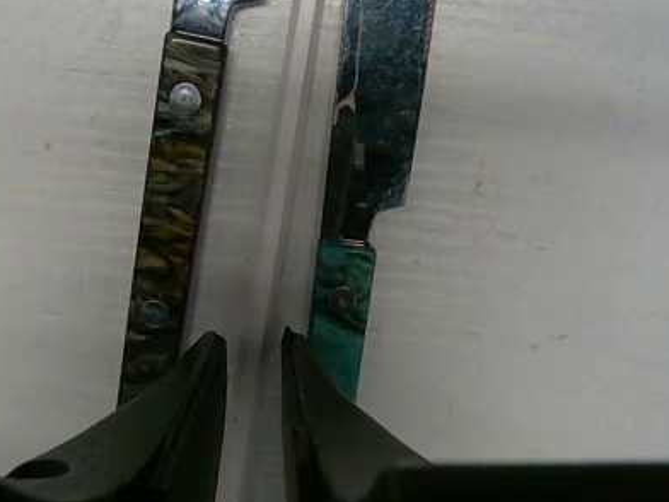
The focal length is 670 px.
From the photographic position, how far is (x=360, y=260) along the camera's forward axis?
0.475ft

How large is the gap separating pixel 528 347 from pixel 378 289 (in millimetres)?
38

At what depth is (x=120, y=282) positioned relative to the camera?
147 mm

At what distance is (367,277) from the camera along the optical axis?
0.479 ft

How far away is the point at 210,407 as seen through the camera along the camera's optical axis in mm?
111

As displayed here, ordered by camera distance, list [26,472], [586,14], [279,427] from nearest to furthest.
[26,472]
[586,14]
[279,427]

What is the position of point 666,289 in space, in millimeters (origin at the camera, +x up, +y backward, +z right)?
(-9, -155, 74)

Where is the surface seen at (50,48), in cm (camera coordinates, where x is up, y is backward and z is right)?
(4.1, -13.2, -5.8)

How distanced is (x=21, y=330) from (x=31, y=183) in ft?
0.12

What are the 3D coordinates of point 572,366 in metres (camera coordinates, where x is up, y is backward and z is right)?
(-0.027, -0.159, 0.055)

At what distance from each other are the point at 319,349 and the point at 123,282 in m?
0.05

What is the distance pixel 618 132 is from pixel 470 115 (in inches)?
1.24

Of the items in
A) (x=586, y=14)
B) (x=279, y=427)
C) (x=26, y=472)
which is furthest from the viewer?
(x=279, y=427)

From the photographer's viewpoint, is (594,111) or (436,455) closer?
(594,111)

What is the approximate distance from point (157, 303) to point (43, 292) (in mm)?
28

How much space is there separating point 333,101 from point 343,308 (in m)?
0.04

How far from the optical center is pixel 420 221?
0.483ft

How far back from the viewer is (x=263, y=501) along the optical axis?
166mm

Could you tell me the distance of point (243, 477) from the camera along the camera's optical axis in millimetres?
163

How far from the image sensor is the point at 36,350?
5.93 inches

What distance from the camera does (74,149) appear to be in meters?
0.14

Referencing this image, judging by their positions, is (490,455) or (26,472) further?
(490,455)

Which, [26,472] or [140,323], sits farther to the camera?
[140,323]
